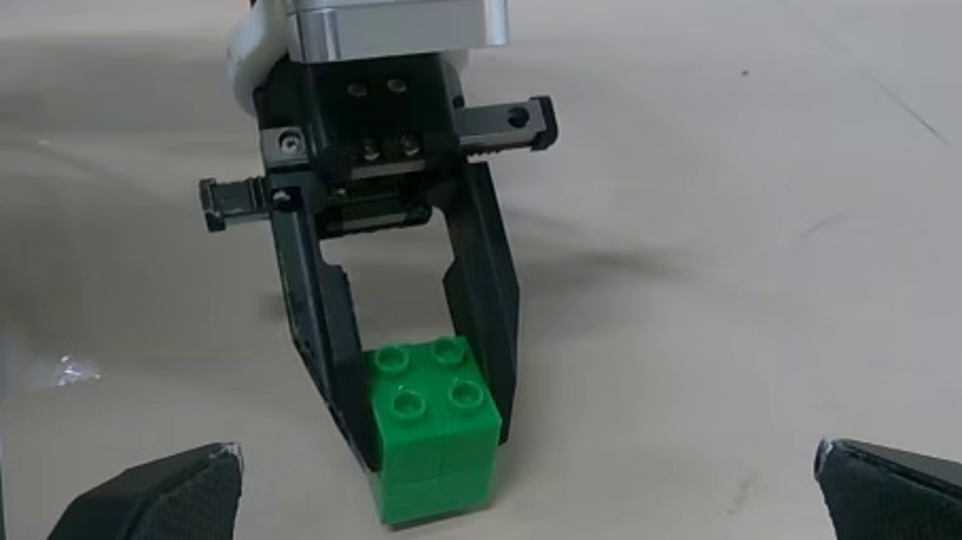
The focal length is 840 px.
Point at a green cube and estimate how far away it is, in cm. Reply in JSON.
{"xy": [435, 414], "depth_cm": 19.9}
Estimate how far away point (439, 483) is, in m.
0.211
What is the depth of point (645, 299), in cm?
27.3
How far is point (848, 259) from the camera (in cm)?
29.4
